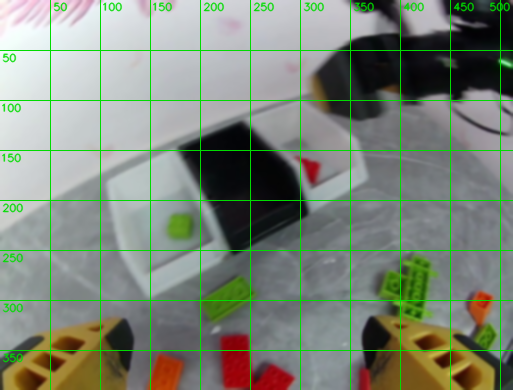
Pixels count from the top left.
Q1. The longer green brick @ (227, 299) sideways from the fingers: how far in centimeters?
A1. left: 2.8cm

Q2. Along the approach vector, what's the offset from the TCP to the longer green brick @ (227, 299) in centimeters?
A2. 16.8cm

